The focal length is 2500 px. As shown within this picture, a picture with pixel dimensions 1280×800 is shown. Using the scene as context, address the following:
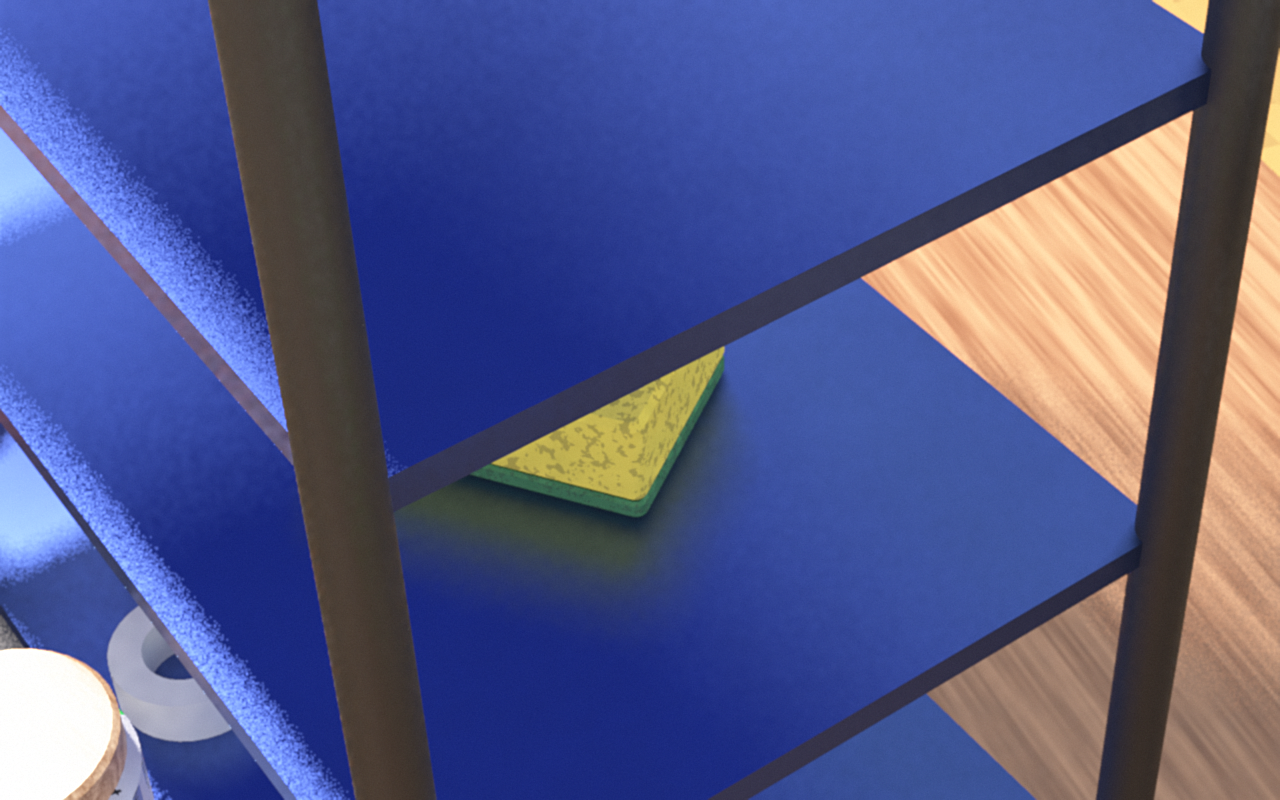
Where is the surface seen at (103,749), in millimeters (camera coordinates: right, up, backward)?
(-154, -100, -716)

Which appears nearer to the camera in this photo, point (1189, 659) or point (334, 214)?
point (334, 214)

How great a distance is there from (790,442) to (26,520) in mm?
357

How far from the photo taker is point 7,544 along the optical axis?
0.95 meters

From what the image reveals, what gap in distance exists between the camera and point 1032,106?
58.7 cm

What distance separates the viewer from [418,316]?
54.0 cm

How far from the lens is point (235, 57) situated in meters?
0.42

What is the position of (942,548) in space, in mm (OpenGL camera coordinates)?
(86, -42, -708)

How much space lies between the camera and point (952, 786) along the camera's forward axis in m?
0.85

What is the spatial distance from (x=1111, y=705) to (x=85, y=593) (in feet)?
1.28

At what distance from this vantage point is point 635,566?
707 millimetres

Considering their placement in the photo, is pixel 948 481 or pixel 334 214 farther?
pixel 948 481

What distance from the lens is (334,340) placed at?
18.15 inches

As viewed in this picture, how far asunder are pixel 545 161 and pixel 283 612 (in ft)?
0.60

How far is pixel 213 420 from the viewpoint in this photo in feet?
2.48

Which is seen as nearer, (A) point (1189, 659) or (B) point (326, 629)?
(B) point (326, 629)

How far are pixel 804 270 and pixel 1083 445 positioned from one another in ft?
1.51

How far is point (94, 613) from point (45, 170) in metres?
0.36

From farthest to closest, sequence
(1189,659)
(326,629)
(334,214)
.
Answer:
1. (1189,659)
2. (326,629)
3. (334,214)

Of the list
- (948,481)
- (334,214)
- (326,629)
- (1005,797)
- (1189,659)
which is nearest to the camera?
(334,214)

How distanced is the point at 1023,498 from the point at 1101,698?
19.3 centimetres

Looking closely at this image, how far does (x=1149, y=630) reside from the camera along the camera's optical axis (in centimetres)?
72.7

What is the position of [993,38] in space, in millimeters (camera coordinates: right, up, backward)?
(86, 88, -608)
